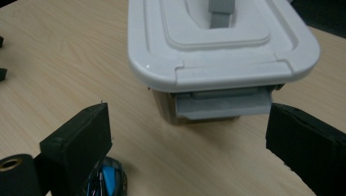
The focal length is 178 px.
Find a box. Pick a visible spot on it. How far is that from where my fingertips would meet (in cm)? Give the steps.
Where the fingertips would meet: at (186, 108), depth ≈ 11.2 cm
Box: at (220, 52), depth ≈ 15.6 cm
Forward = object depth − fingertip depth = 15.6 − 11.2 = 4.4 cm
Right of the fingertips ≈ 3.3 cm
Down from the fingertips ≈ -4.6 cm
Distance = √(forward² + right² + down²) = √(4.4² + 3.3² + (-4.6)²) = 7.2 cm
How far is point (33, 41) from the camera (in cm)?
35.8
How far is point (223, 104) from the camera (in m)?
0.153
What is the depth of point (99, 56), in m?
0.333
